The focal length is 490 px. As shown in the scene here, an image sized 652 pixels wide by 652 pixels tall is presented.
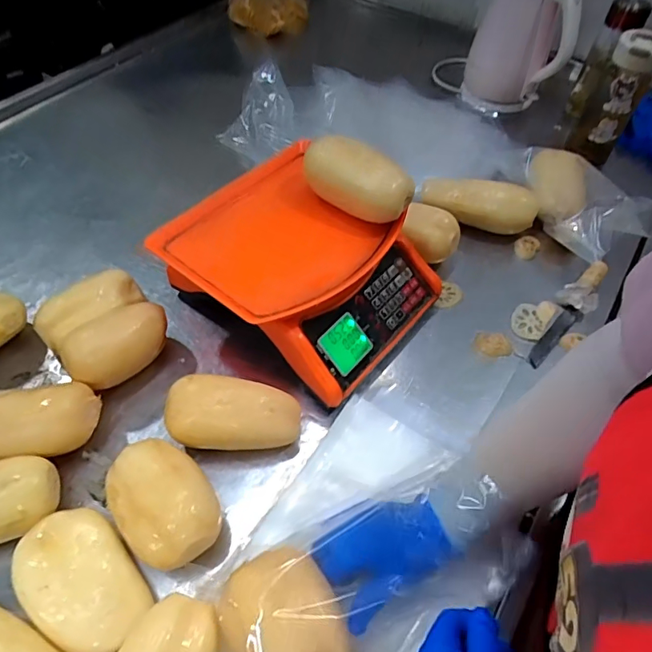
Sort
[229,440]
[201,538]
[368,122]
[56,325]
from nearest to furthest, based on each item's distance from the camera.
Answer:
1. [201,538]
2. [229,440]
3. [56,325]
4. [368,122]

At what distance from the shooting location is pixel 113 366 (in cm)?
54.8

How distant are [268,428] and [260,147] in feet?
1.81

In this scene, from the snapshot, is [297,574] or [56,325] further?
[56,325]

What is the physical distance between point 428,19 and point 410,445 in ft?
3.61

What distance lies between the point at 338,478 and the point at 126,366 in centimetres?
26.9

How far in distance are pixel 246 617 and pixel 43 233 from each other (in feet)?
2.12

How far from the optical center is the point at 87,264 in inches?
28.14

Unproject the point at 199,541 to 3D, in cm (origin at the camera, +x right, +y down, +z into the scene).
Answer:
(-11.4, 19.5, 44.4)

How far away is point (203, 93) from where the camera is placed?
3.220 ft

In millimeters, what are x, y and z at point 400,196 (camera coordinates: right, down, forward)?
(87, -150, 570)

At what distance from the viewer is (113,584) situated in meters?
0.43

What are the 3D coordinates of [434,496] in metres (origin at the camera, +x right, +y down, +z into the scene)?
(0.095, 0.150, 0.433)

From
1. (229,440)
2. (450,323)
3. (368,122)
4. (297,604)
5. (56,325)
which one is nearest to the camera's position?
(297,604)

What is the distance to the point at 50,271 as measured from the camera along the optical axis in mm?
707

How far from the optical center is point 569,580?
0.30m

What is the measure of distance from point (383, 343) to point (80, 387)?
0.34 metres

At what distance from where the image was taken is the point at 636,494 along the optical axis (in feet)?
0.82

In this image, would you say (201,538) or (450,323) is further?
(450,323)

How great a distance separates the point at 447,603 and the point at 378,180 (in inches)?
17.15

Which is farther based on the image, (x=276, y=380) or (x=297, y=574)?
(x=276, y=380)

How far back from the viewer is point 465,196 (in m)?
0.73

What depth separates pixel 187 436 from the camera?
50.9 centimetres
